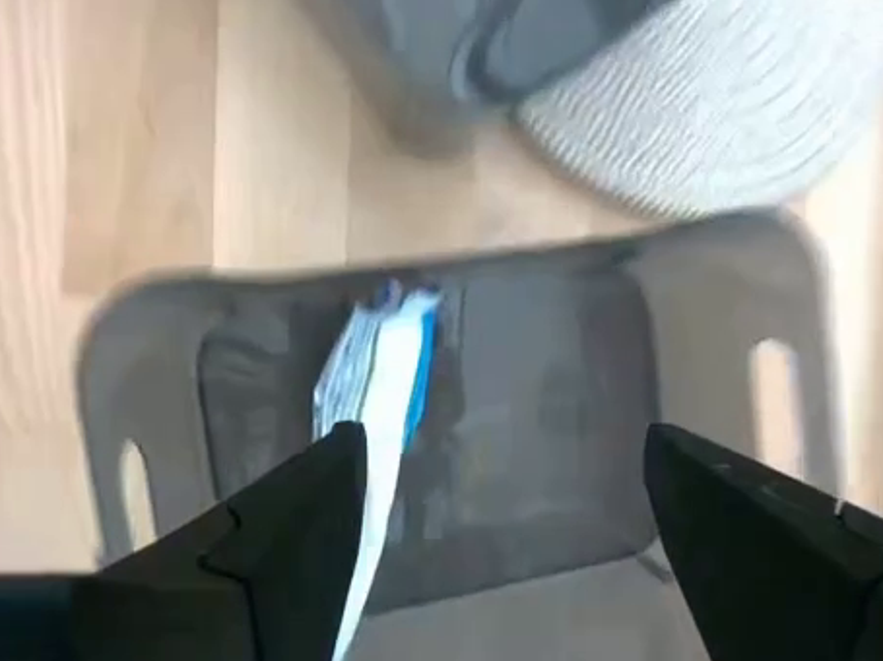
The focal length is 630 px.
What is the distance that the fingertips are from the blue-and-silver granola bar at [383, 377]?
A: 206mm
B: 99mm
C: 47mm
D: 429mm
B
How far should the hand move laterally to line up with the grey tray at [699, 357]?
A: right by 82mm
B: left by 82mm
A
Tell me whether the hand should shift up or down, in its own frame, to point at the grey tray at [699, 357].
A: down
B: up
A
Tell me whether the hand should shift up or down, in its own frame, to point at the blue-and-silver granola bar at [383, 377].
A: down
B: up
A
